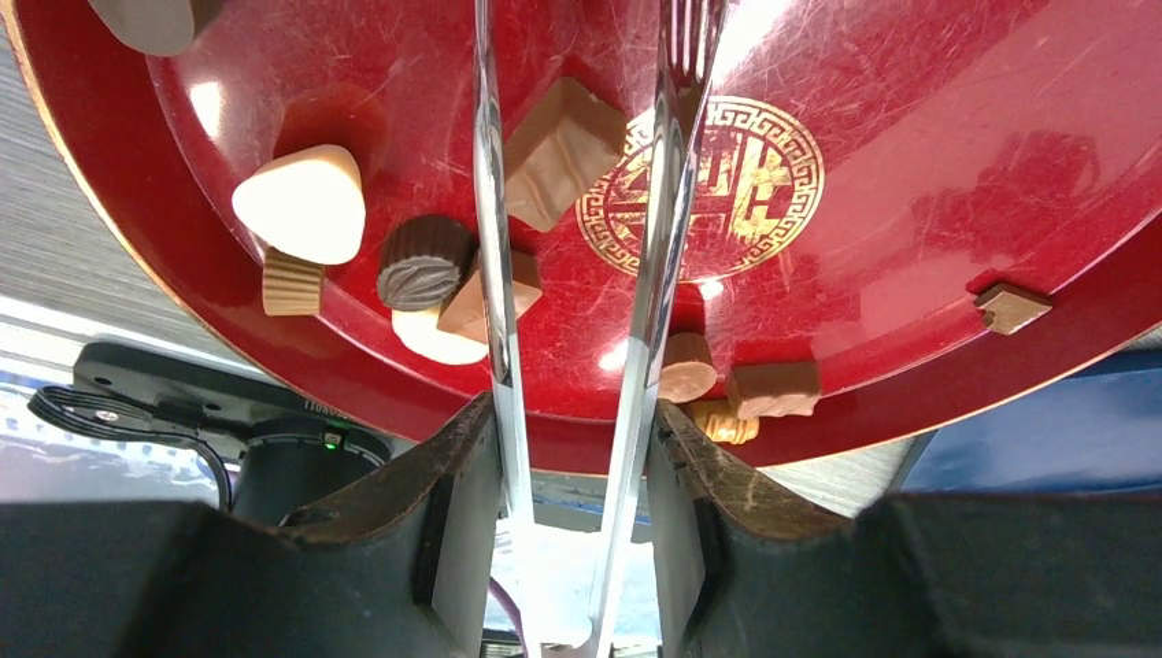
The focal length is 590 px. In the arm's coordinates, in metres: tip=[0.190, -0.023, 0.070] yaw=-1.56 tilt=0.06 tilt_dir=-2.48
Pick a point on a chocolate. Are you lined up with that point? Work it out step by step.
Chocolate: at (425, 259)
Going straight down, the gripper lands at: (565, 241)
Gap right in the picture ~ -0.041 m
Gap up in the picture ~ 0.006 m (as if seen from straight overhead; perspective puts the point's pixel below the landing spot)
Picture right, in the arm's axes = (cos(yaw), sin(yaw)) = (cos(-1.56), sin(-1.56)) = (0.011, -1.000)
Picture up, in the arm's axes = (-sin(yaw), cos(yaw)) = (1.000, 0.011)
Move = gap right * picture right + gap up * picture up = -0.041 * (0.011, -1.000) + 0.006 * (1.000, 0.011) = (0.006, 0.041) m
Target = tip + move = (0.190, -0.023) + (0.006, 0.041) = (0.196, 0.018) m
Distance to move = sqrt(0.006**2 + 0.041**2) = 0.041 m
Lined up (within 0.02 m)? 0.041 >= 0.02, so no
